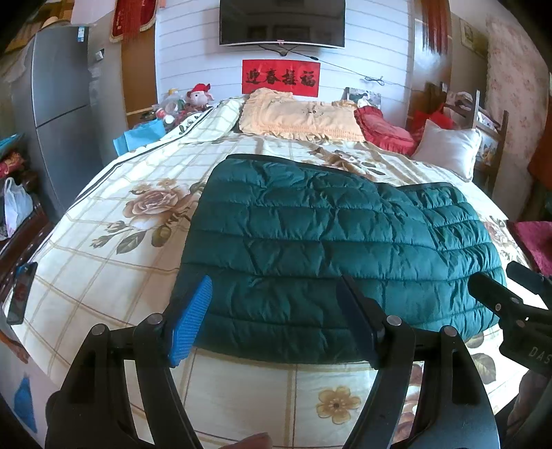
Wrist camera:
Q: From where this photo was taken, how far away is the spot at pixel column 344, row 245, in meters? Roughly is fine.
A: 0.20 meters
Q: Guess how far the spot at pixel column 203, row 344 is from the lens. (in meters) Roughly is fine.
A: 0.17 meters
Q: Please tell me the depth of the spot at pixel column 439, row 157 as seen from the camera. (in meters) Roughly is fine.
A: 0.77 meters
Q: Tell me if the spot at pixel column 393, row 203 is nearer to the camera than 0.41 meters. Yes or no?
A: Yes
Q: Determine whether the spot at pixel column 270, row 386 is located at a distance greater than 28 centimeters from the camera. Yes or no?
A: No
